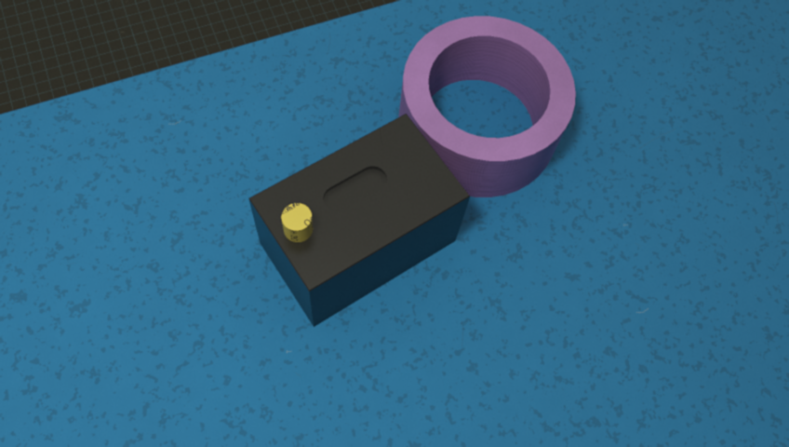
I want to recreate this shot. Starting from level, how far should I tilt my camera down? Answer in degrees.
about 65 deg

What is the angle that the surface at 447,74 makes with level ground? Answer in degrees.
about 90 deg

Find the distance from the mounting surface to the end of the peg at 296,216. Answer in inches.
about 0.6 inches

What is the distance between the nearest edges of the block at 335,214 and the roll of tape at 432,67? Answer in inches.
about 0.3 inches

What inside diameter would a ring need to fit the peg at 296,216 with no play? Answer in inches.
about 0.6 inches

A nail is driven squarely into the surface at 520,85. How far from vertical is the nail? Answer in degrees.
about 90 deg

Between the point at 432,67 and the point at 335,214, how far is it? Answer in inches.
about 5.0 inches

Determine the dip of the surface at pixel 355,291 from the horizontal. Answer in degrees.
about 90 deg

